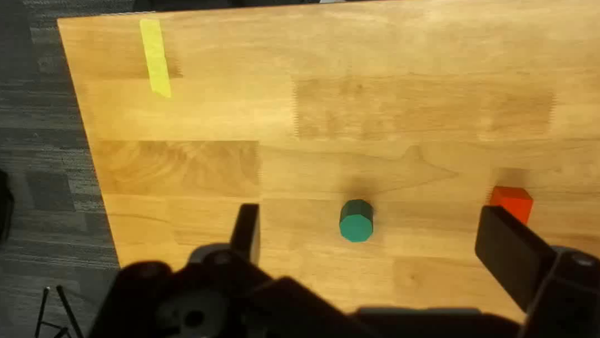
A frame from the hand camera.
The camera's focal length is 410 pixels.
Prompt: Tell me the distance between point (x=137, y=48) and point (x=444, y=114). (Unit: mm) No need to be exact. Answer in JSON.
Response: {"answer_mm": 355}

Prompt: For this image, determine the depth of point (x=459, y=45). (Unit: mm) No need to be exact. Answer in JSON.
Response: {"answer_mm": 418}

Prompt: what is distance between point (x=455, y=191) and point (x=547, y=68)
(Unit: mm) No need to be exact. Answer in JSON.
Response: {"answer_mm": 157}

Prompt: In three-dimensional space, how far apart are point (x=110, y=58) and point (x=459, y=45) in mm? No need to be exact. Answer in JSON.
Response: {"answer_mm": 390}

